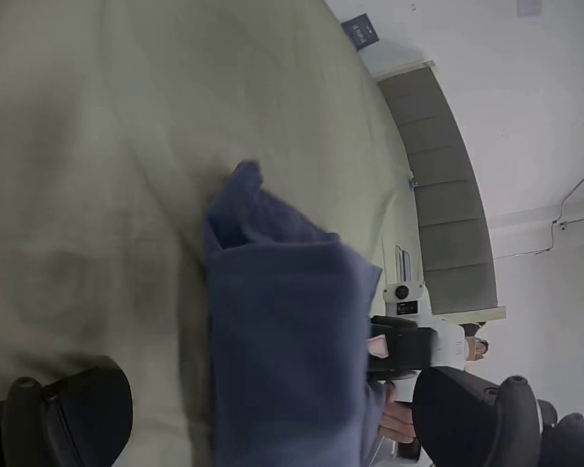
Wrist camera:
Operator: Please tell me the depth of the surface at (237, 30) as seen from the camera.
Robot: 17.9 cm
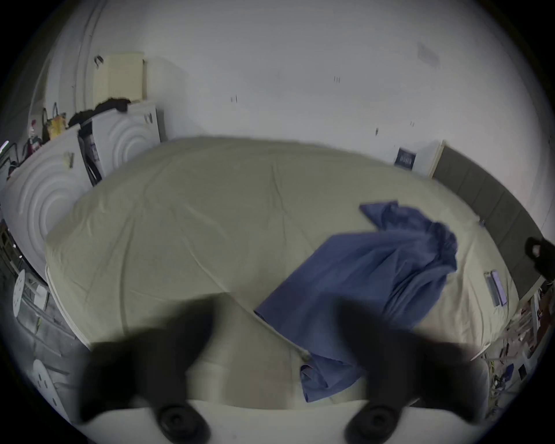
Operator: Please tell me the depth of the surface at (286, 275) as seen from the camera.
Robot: 22.1 cm
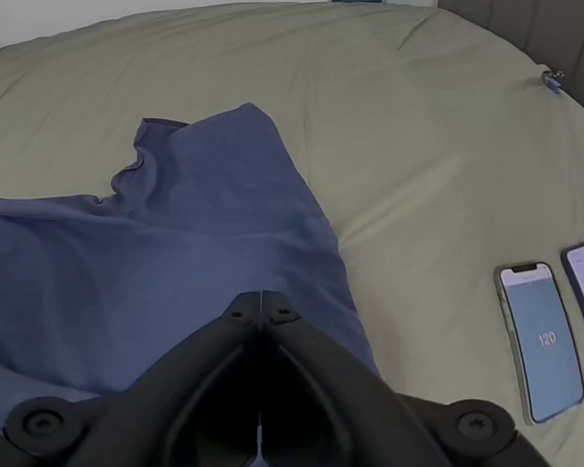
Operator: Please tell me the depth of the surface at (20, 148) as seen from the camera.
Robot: 34.5 cm
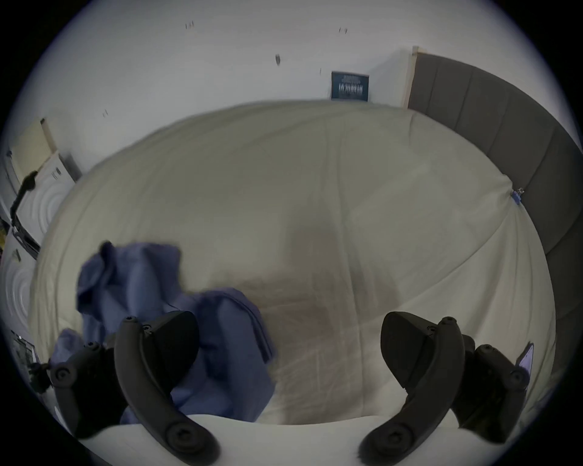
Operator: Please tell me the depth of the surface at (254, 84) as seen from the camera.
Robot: 54.5 cm
